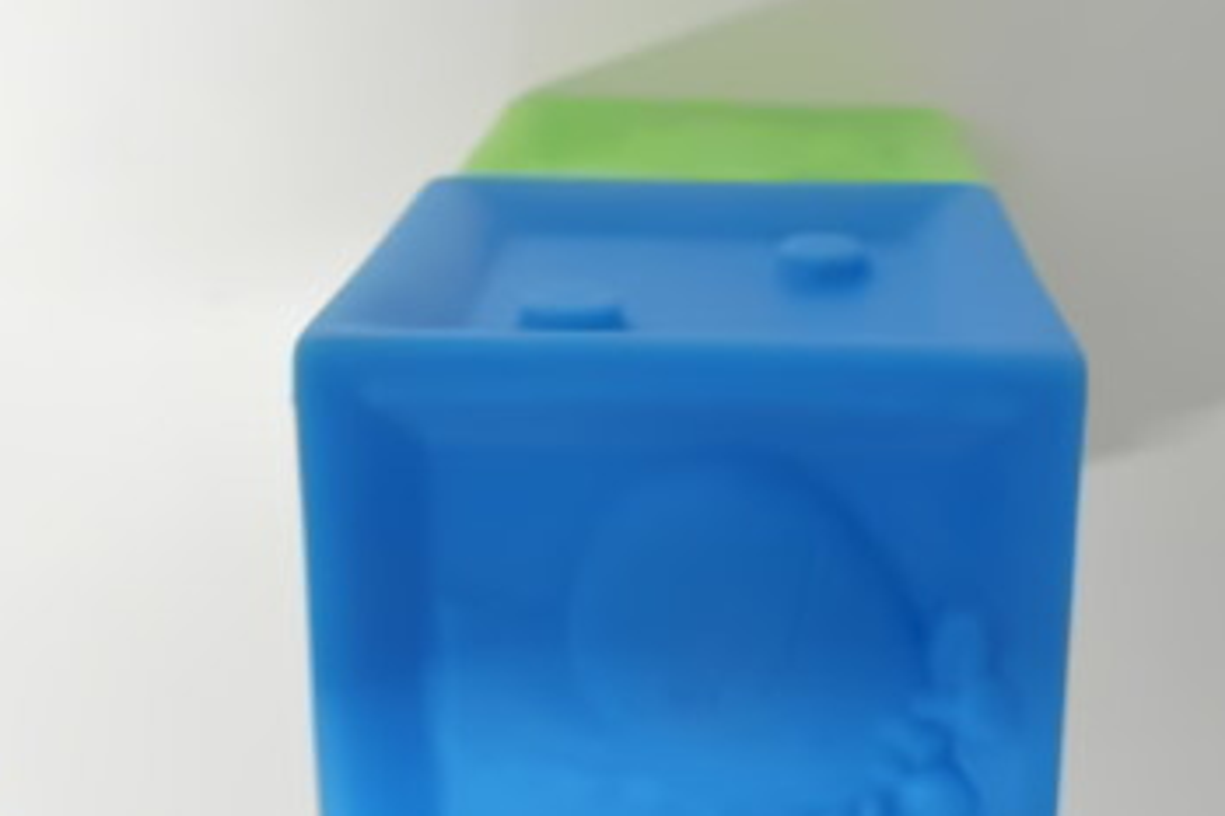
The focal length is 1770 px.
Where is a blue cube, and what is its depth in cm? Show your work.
Position in the image: (691, 474)
Edge pixels: (311, 585), (1064, 600)
Size in pixels = √((1064 − 311)² + (600 − 585)²) = 753 px
Actual size ≈ 5.2 cm
Distance from the camera = focal length × actual size ÷ size in pixels = 1770 × 5.2 ÷ 753 = 12.2 cm
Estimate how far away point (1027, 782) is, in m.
0.128
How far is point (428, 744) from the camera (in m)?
0.128
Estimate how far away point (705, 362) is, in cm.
11.9
